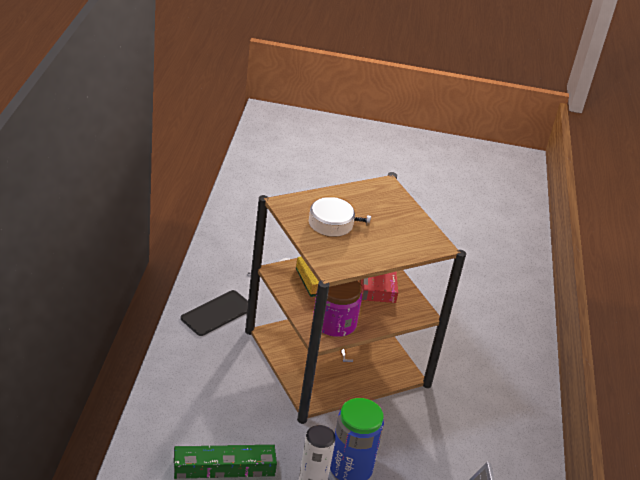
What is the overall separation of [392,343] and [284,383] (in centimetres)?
27.3

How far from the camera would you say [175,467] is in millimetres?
1882

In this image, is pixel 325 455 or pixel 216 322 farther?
pixel 216 322

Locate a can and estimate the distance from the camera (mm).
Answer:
(331, 217), 1937 mm

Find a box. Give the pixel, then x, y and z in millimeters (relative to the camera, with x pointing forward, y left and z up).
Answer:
[224,461], at (1900, 175, -405)

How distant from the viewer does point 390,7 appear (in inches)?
206.58

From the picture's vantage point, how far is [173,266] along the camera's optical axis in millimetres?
3450

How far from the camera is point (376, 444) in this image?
6.200 ft

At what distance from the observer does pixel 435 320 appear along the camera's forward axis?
6.752 ft

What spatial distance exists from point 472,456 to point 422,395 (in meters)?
0.18

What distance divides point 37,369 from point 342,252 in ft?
2.92

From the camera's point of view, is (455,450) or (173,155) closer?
(455,450)

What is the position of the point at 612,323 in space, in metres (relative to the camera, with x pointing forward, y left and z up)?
(3.489, -0.983, -0.281)

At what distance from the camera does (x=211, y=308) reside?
7.437 feet

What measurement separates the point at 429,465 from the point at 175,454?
1.600 feet

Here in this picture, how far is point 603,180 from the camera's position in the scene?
419.4 centimetres

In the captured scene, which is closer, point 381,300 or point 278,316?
point 381,300

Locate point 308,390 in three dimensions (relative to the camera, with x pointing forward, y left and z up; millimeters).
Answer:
(1988, 22, -288)

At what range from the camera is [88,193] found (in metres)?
2.56
